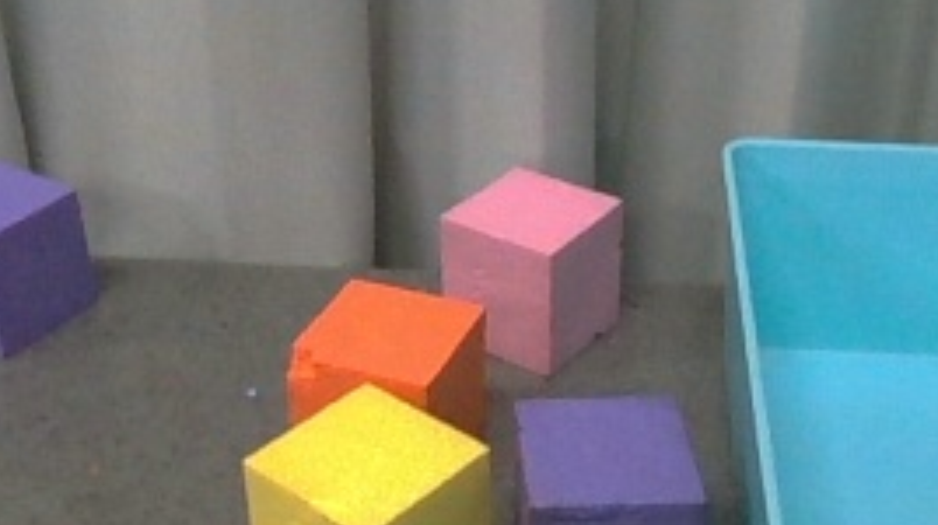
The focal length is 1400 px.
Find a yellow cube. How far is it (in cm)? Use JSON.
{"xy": [365, 505], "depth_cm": 44.8}
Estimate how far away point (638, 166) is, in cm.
71.3
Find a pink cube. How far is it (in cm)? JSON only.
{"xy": [530, 246], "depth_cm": 60.0}
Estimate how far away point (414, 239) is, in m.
0.73
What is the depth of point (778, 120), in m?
0.66
